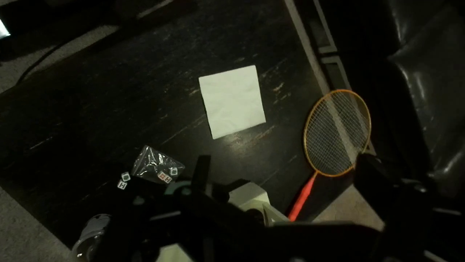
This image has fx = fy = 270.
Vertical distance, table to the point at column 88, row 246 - 14 cm
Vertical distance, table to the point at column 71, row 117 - 0 cm
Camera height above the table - 67 cm
